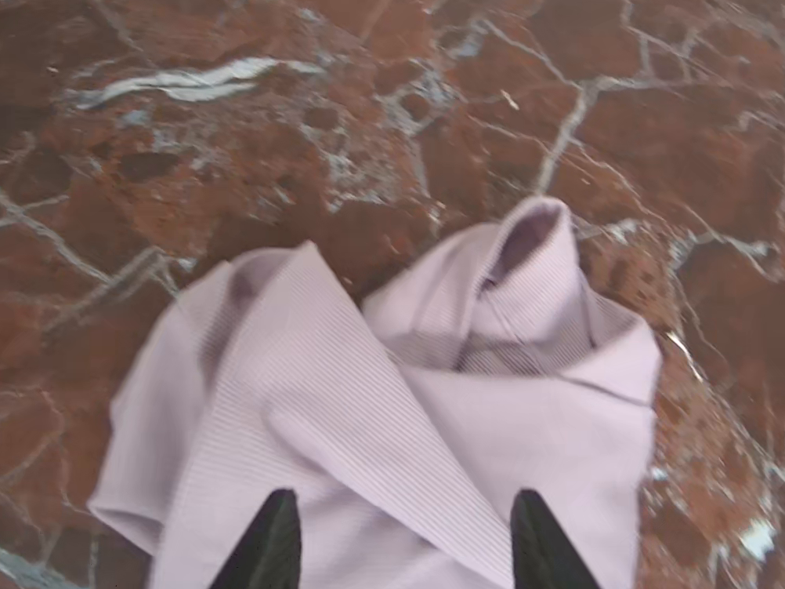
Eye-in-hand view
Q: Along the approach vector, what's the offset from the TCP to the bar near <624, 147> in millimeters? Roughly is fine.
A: Not in view.
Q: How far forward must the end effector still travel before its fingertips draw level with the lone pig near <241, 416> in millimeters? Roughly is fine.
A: Not in frame.
